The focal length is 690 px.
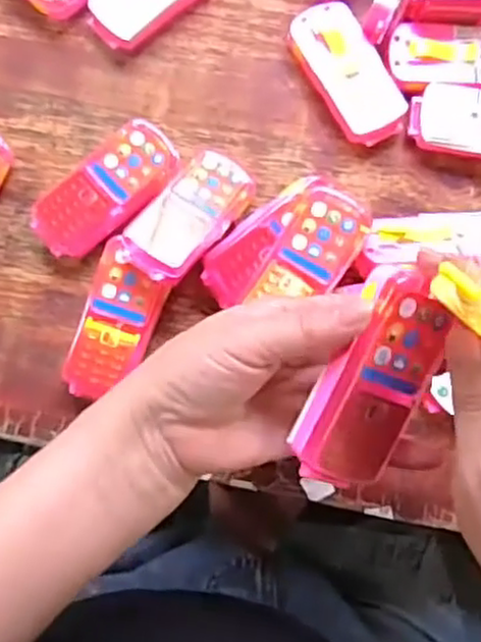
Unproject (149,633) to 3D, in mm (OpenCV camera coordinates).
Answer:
(-48, 165, 379)

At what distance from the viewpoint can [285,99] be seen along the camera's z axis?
18.80 inches

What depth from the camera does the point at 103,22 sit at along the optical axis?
46.3 centimetres

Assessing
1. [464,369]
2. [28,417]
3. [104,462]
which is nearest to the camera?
[464,369]

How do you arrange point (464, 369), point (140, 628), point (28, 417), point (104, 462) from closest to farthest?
point (464, 369) < point (104, 462) < point (140, 628) < point (28, 417)

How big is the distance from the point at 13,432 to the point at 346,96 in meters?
0.31

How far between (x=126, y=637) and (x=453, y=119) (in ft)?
1.22

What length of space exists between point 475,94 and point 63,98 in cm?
28.1

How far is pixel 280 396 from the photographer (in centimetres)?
33.7

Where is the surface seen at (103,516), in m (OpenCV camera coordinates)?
(-0.061, 0.087, 0.315)

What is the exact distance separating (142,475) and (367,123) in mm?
274

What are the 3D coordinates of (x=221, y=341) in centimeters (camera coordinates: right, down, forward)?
(-0.8, 0.9, 30.5)

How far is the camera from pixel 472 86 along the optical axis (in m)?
0.46

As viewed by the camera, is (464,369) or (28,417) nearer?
(464,369)

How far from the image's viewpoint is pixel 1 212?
18.22 inches

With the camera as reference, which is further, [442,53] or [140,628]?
[442,53]

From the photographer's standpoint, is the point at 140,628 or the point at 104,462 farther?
the point at 140,628

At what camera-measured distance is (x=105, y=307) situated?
1.409 ft

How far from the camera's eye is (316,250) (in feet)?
1.35

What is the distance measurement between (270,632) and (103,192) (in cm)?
27.4

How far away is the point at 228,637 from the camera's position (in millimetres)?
375

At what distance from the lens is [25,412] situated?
0.44 meters

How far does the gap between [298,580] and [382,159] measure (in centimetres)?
28.7
